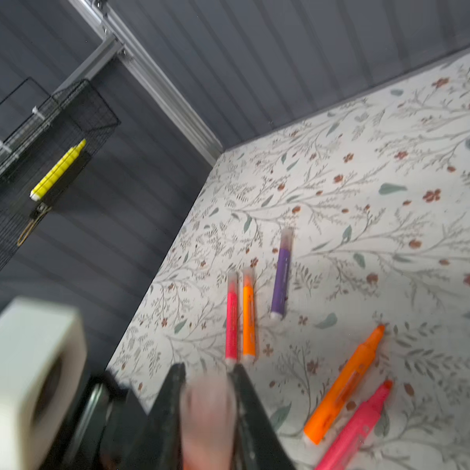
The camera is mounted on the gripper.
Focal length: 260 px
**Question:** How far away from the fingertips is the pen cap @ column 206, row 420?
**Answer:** 2.2 cm

